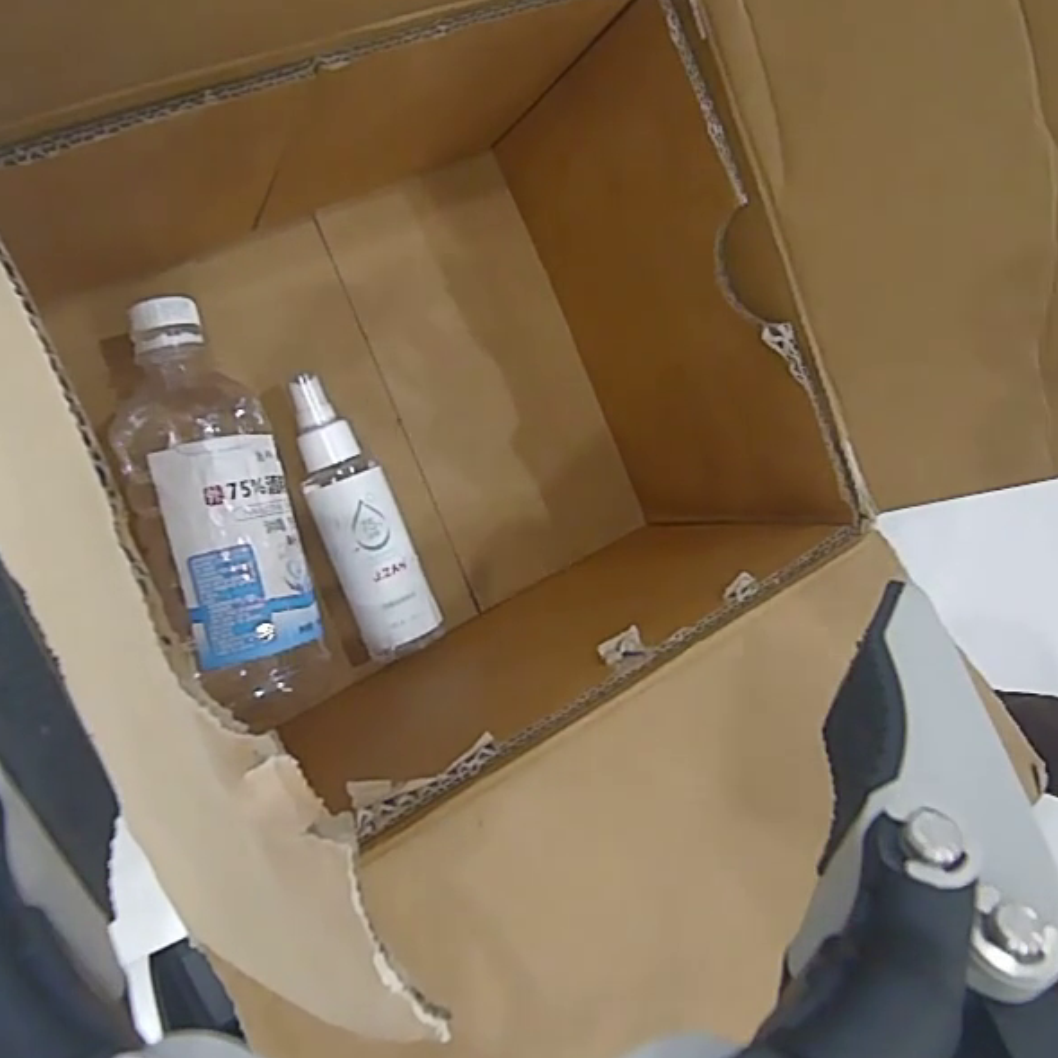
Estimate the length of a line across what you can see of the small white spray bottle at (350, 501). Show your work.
Actual size ≈ 14.0 cm
Opposite edges: (300, 376), (410, 649)
Size in pixels = √((410 - 300)² + (649 - 376)²) = 294 px
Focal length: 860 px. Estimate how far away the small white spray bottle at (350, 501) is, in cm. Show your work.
Depth = focal length × actual size / size in pixels = 860 × 14.0 / 294 = 41.0 cm
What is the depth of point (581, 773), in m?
0.295
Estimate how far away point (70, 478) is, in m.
0.148
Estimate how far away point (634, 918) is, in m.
0.280
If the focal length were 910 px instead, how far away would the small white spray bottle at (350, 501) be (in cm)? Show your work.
Depth = focal length × actual size / size in pixels = 910 × 14.0 / 294 = 43.3 cm
